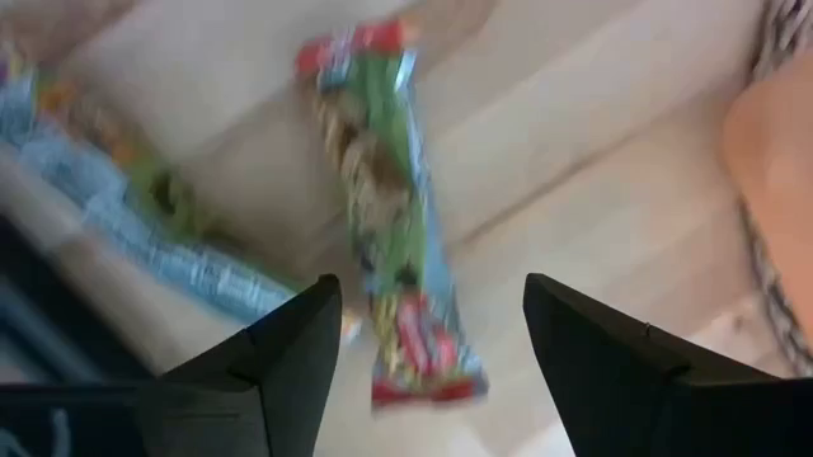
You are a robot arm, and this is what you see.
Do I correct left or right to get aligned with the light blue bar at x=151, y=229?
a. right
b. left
b. left
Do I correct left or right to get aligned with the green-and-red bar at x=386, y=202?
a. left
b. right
a. left
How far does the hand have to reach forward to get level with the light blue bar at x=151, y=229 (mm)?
14 mm
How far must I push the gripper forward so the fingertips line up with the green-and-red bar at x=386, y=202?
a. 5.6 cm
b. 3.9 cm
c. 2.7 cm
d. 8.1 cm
c. 2.7 cm
